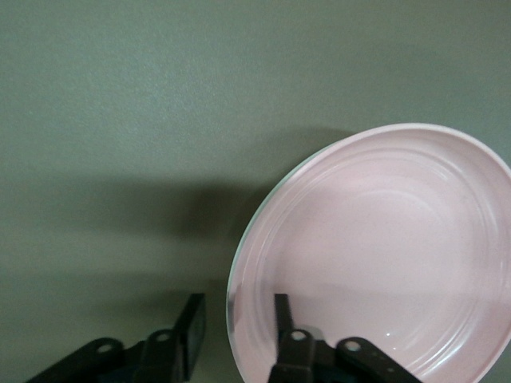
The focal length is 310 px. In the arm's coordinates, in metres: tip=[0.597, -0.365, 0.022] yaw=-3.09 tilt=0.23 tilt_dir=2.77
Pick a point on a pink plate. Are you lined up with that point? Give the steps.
Pink plate: at (384, 235)
Going straight down, the gripper lands at: (235, 301)
Error right in the picture ≈ 0.100 m
Error up in the picture ≈ 0.027 m
Picture right, in the arm's axes = (cos(yaw), sin(yaw)) = (cos(-3.09), sin(-3.09)) = (-0.999, -0.052)
Picture up, in the arm's axes = (-sin(yaw), cos(yaw)) = (0.052, -0.999)
Move = error right · picture right + error up · picture up = 0.100 · (-0.999, -0.052) + 0.027 · (0.052, -0.999) = (-0.098, -0.032) m
New position = tip + move = (0.597, -0.365) + (-0.098, -0.032) = (0.499, -0.397) m
Distance to move = √((-0.098)² + (-0.032)²) = 0.103 m
Lined up (within 0.02 m)? 0.103 ≥ 0.02, so no
